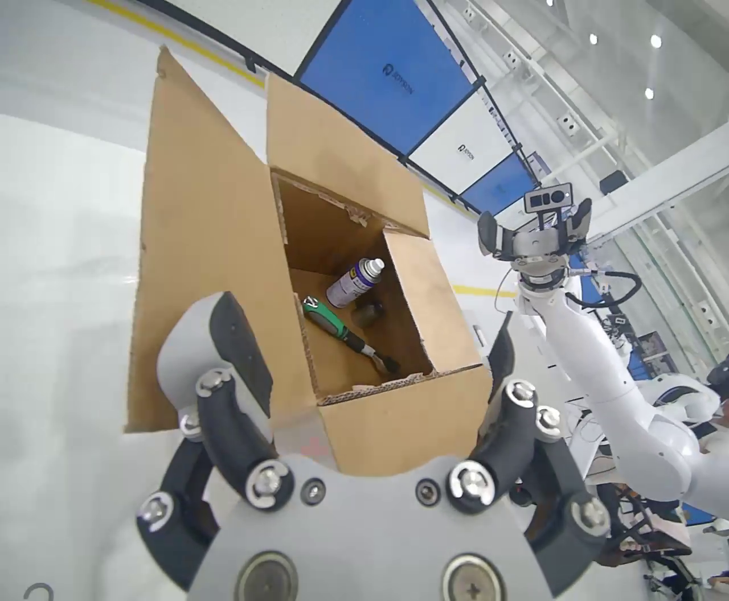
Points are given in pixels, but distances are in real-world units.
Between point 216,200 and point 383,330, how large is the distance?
33.9 centimetres

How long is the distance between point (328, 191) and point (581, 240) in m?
0.32

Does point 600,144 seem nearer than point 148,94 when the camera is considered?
No

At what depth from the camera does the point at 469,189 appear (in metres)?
4.23

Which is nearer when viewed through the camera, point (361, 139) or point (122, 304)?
point (122, 304)

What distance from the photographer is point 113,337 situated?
249 millimetres

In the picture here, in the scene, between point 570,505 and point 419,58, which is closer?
point 570,505

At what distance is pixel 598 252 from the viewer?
5.97 meters

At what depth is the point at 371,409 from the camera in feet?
0.71

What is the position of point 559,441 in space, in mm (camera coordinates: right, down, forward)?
(54, 41, 76)

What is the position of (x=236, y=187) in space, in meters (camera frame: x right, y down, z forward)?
(-0.104, -0.088, 0.206)

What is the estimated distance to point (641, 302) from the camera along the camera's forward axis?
17.716 feet

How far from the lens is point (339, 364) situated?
420mm

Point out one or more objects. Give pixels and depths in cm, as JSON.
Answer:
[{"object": "spray can", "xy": [353, 280], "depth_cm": 40.8}]

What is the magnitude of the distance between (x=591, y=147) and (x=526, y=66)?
1967 millimetres

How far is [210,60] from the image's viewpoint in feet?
5.32

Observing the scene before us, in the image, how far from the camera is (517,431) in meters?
0.07
